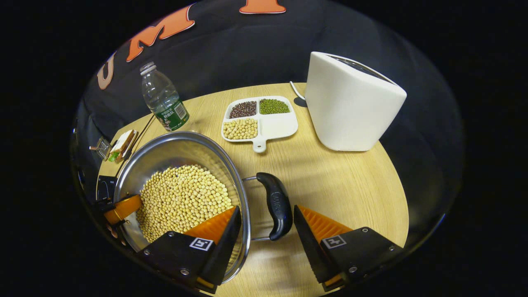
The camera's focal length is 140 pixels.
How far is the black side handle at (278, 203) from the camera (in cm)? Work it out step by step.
True span: about 2.2 cm
Opposite edges: (267, 206), (289, 201)
Span in the image = sqrt((289 - 267)^2 + (206 - 201)^2) = 23 px
Depth = focal length * true span / span in the image = 140 * 2.2 / 23 = 13.4 cm
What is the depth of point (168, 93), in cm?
15.3
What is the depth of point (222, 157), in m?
0.152
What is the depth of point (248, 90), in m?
0.384
